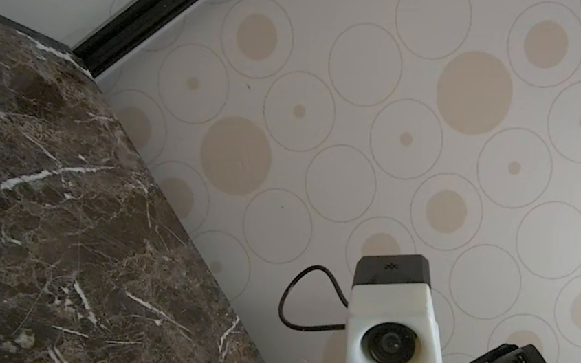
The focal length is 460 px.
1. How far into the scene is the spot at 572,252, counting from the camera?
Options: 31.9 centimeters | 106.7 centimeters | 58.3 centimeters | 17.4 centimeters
58.3 centimeters
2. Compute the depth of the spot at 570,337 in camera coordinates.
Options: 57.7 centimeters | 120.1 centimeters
57.7 centimeters
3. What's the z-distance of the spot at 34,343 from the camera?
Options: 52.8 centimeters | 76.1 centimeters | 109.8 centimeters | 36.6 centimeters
36.6 centimeters
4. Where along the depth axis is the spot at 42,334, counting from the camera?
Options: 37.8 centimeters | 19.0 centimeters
37.8 centimeters
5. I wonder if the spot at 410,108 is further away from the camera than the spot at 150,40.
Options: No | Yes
No
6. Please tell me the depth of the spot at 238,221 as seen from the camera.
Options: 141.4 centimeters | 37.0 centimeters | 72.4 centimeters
72.4 centimeters
